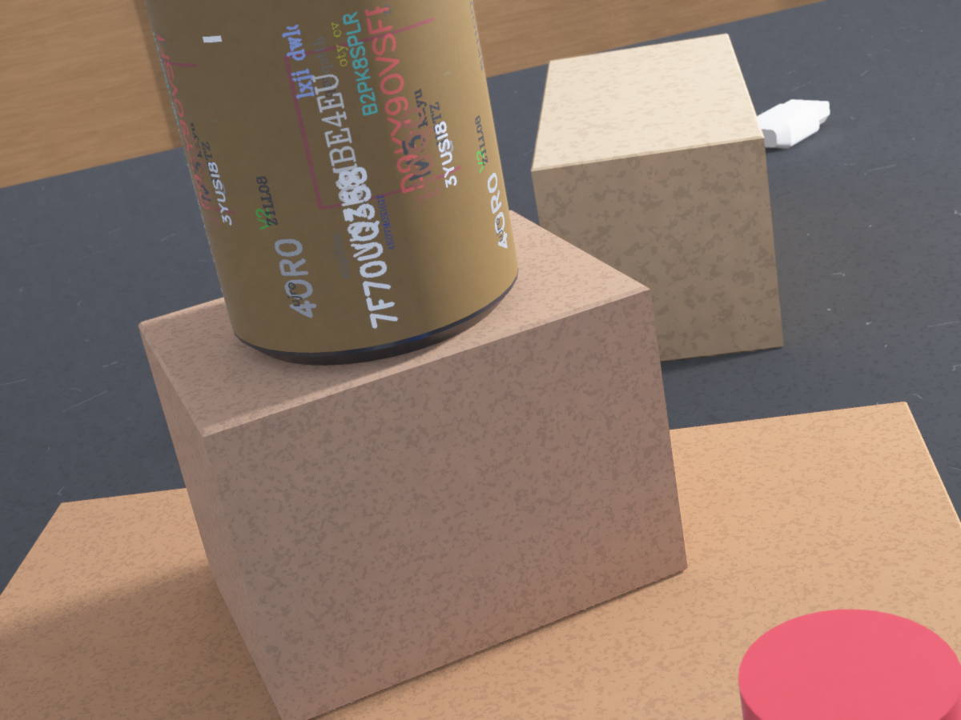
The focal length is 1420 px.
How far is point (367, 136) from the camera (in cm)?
27.4
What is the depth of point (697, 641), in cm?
31.3
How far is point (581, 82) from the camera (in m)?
0.625
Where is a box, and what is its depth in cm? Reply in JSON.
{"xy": [665, 188], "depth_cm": 51.9}
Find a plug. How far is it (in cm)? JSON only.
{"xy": [792, 122], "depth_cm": 75.8}
